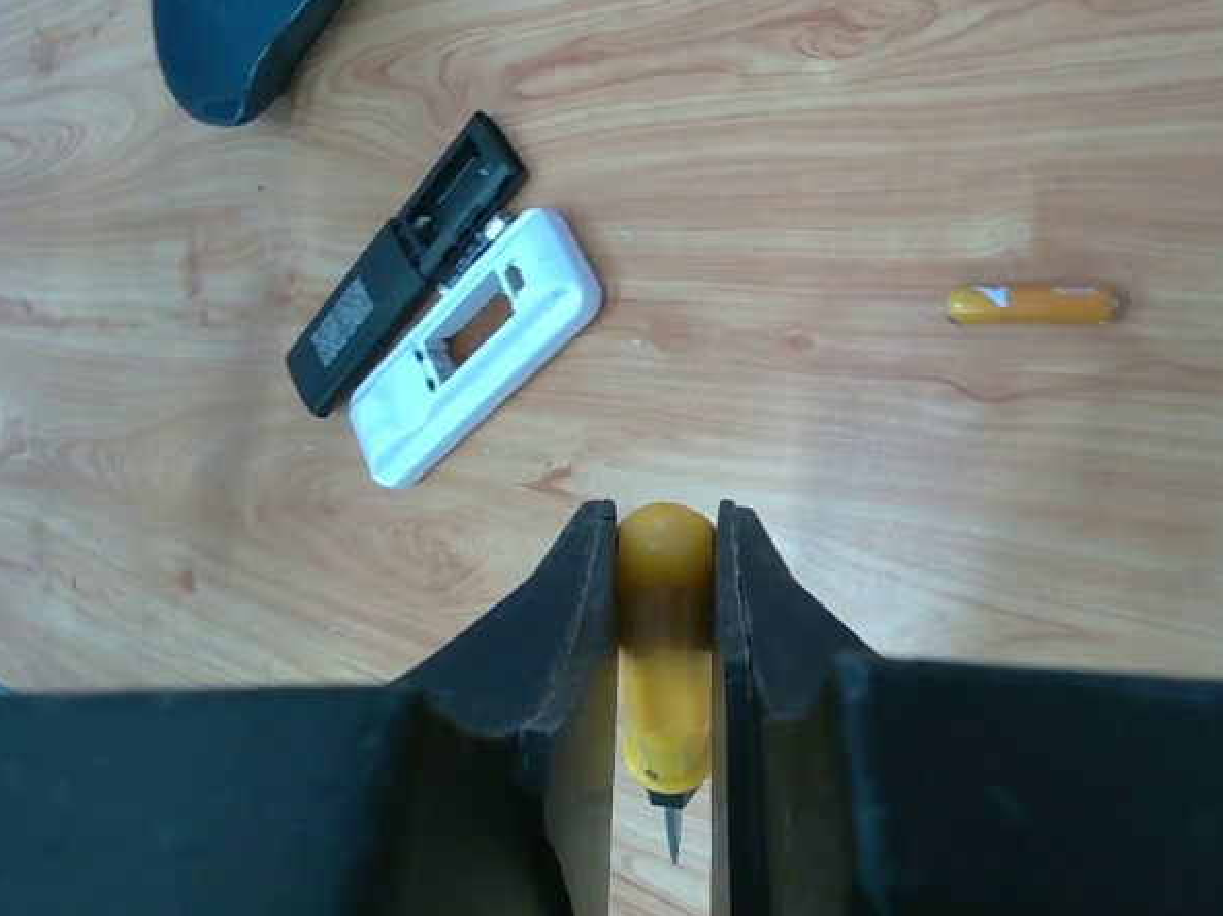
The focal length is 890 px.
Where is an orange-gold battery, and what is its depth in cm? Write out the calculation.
Pixel: (1026, 300)
Edges: (947, 304), (1120, 304)
Size in pixels = 1120 - 947 = 173 px
True size ≈ 4.3 cm
Depth = focal length * true size / size in pixels = 890 * 4.3 / 173 = 22.1 cm
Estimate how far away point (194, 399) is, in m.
0.478
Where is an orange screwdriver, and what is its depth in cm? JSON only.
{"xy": [667, 531], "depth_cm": 13.5}
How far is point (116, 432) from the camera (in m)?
0.524
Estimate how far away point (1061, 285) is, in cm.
24.0
